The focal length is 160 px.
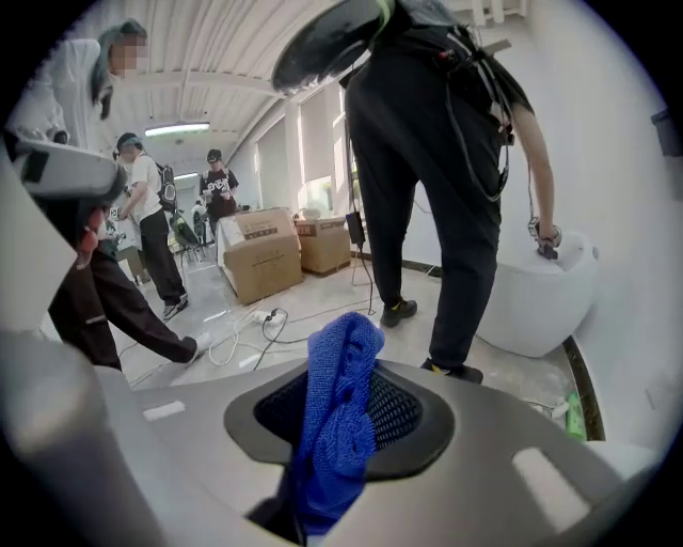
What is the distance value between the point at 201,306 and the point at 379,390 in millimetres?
1641

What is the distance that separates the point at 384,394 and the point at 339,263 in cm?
158.2

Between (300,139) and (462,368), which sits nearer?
(462,368)

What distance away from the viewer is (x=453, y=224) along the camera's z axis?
31.7cm

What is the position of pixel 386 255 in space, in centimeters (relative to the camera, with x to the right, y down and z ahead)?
(18.5, -8.5, 65.0)

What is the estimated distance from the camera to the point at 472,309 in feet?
1.146

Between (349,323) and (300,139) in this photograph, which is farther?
(300,139)

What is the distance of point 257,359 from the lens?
0.676 meters

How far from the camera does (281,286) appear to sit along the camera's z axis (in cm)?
130.5

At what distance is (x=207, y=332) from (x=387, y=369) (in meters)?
1.210

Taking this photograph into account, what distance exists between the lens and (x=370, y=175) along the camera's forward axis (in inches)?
18.74

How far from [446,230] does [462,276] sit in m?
0.120

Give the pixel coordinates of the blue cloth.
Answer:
(336, 427)

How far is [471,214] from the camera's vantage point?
28.1cm

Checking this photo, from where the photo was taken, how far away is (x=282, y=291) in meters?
1.318

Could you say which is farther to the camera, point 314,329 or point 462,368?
point 314,329

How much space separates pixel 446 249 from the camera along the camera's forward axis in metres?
0.357

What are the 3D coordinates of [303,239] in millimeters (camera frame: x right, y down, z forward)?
(-362, -342, 1463)
